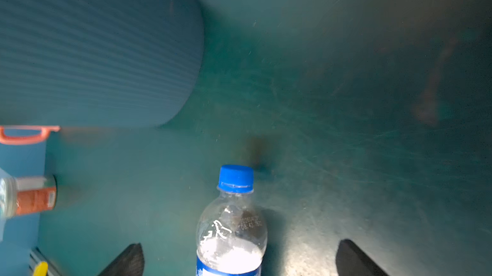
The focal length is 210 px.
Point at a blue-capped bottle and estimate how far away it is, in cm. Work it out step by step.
Location: (231, 228)
Edges: (196, 250), (263, 254)
Apparent size = √((263 - 196)² + (254 - 250)²) = 67 px
Physical size ≈ 5.5 cm
Depth = focal length × physical size / apparent size = 210 × 5.5 / 67 = 17.2 cm
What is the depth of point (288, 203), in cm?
19.4
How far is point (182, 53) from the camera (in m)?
0.24
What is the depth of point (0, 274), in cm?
55.5
